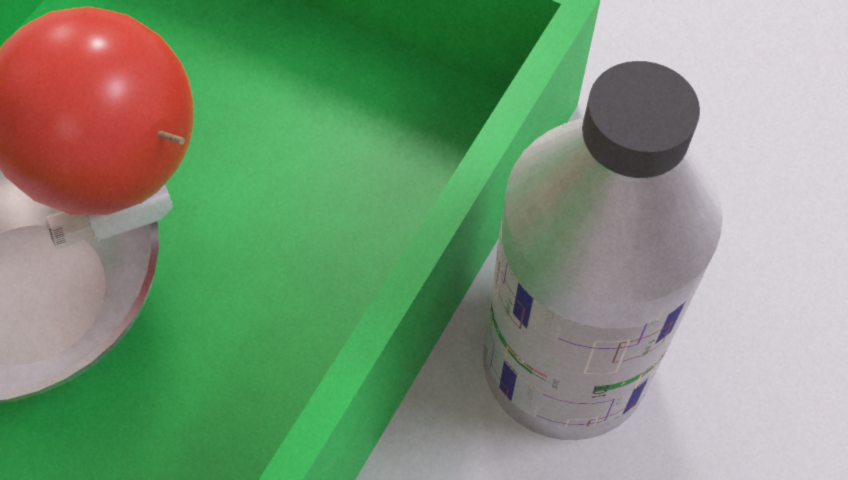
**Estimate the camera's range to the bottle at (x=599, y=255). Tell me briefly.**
About 33.0 cm.

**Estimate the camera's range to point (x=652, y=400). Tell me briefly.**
About 45.2 cm.

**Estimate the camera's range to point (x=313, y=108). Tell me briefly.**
About 51.5 cm.

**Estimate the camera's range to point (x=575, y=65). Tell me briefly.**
About 47.1 cm.

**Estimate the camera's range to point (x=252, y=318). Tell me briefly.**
About 46.4 cm.

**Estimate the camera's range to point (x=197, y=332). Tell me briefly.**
About 46.1 cm.

